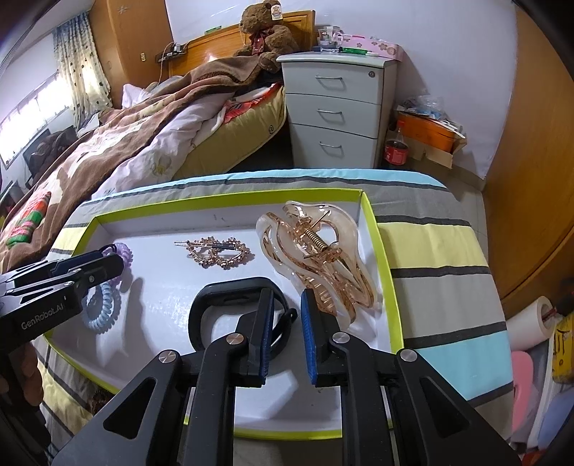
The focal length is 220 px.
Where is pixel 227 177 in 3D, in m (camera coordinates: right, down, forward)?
(-0.063, -0.070, 0.229)

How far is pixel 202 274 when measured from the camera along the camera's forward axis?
15.6 centimetres

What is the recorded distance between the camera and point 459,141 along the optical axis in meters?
0.666

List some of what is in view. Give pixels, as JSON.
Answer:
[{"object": "tray", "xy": [358, 332]}]

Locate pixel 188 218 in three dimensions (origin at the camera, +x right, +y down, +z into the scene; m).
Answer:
(-0.083, -0.019, 0.177)

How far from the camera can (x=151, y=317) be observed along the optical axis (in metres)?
0.136

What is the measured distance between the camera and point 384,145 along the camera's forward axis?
0.813 m

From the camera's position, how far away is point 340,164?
0.878m

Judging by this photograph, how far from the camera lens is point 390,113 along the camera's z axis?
79.1 centimetres

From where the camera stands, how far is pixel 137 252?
0.577 ft

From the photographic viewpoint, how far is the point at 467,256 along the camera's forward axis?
5.45 inches

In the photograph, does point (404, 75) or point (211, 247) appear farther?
point (404, 75)

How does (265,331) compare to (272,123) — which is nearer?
(265,331)

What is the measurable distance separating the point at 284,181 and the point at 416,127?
889 mm

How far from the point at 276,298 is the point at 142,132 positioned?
0.831m

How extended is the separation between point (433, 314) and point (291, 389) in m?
0.103

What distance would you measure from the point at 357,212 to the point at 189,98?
71.1 centimetres
